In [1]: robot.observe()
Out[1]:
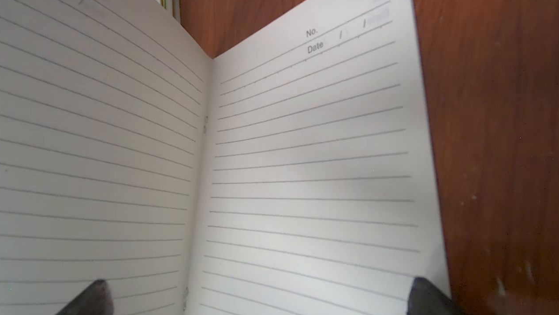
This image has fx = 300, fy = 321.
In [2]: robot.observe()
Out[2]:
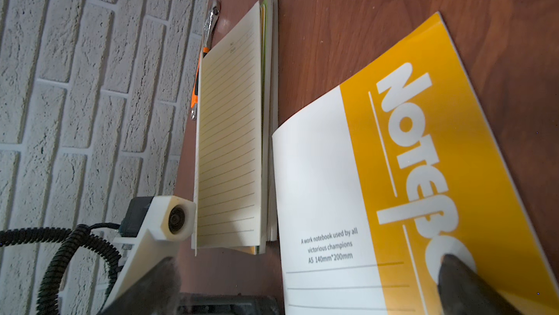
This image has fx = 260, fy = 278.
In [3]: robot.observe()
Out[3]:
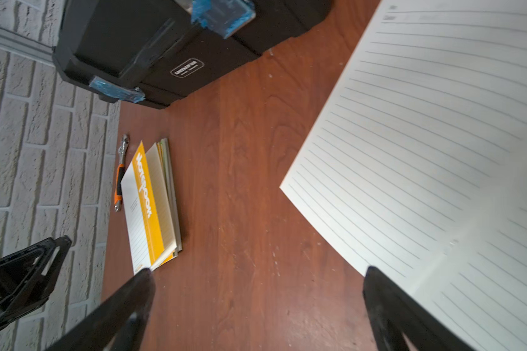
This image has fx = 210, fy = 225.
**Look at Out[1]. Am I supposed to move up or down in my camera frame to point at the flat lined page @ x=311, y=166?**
up

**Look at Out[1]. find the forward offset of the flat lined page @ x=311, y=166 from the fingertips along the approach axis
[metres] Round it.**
0.05

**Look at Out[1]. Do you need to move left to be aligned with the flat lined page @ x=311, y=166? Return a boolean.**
False

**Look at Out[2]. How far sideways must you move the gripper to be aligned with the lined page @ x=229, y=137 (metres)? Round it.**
0.08 left

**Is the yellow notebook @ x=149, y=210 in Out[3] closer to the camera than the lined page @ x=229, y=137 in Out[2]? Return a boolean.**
False

